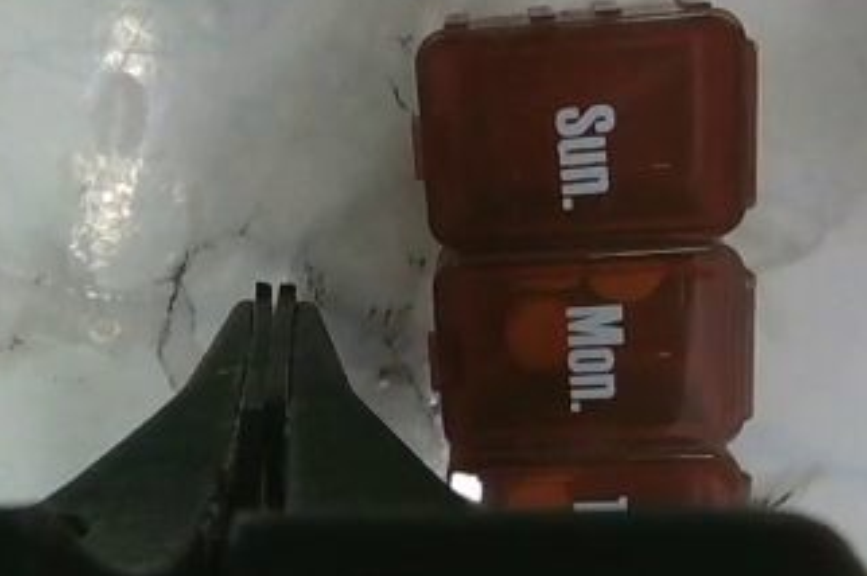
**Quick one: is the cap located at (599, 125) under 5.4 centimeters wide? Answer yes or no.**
Yes.

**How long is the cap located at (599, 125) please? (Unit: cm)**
Taking its longest dimension, the cap located at (599, 125) measures about 4.0 centimeters.

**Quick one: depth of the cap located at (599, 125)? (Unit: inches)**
In this image, the depth of the cap located at (599, 125) is roughly 4.9 inches.

